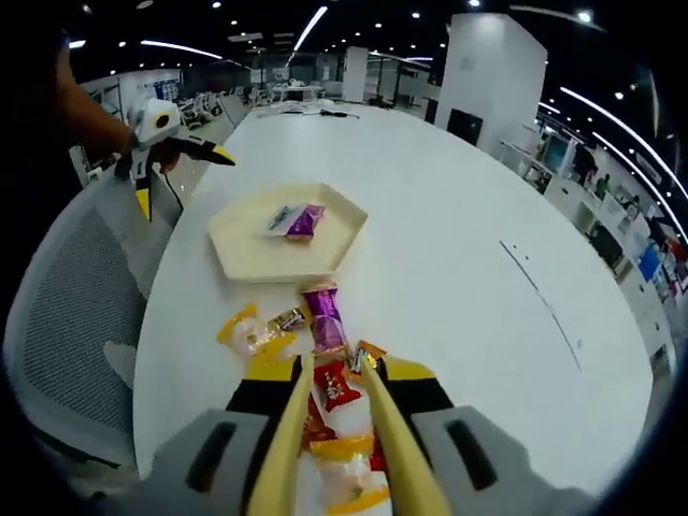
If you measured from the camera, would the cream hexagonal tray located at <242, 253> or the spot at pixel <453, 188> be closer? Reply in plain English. The cream hexagonal tray located at <242, 253> sits closer.
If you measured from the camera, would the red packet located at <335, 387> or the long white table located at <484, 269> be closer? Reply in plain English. The red packet sits closer.
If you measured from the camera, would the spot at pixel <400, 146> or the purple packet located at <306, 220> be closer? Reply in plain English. The purple packet located at <306, 220> sits closer.
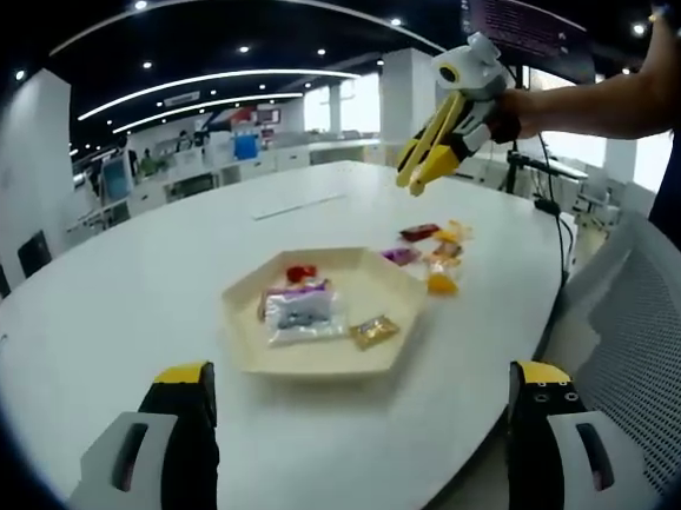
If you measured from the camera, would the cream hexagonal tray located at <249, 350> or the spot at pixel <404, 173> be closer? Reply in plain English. The cream hexagonal tray located at <249, 350> sits closer.
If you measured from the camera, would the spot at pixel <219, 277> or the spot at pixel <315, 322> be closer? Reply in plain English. The spot at pixel <315, 322> sits closer.
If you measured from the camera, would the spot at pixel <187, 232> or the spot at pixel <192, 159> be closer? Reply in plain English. The spot at pixel <187, 232> sits closer.
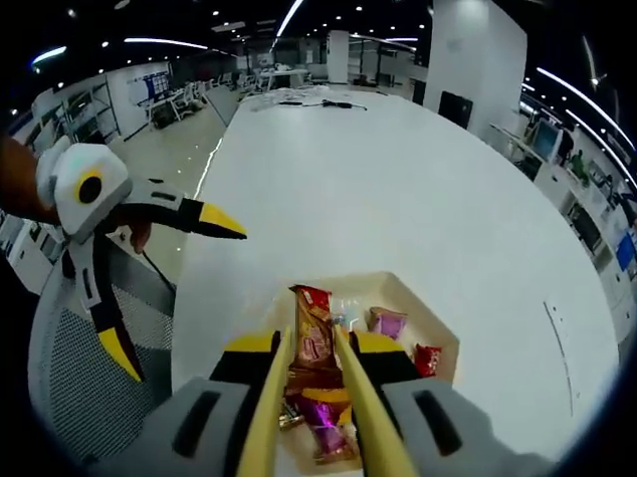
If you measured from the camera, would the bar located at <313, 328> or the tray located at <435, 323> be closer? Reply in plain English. The bar sits closer.
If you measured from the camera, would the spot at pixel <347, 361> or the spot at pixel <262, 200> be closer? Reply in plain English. The spot at pixel <347, 361> sits closer.
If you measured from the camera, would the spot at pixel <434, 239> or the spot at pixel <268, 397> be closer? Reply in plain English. The spot at pixel <268, 397> sits closer.
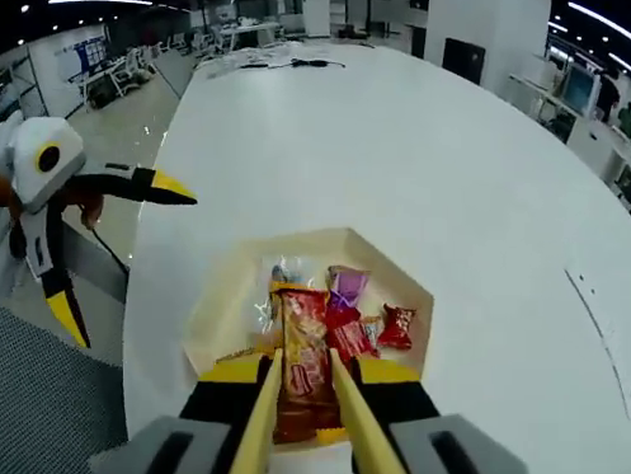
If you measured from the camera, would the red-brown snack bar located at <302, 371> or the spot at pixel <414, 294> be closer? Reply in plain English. The red-brown snack bar located at <302, 371> sits closer.
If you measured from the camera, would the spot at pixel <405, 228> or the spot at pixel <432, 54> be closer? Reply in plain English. The spot at pixel <405, 228> sits closer.
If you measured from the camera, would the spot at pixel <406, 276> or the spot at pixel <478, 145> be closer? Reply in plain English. The spot at pixel <406, 276> sits closer.
